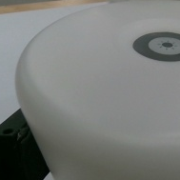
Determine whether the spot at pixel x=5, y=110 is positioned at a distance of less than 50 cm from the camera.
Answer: yes
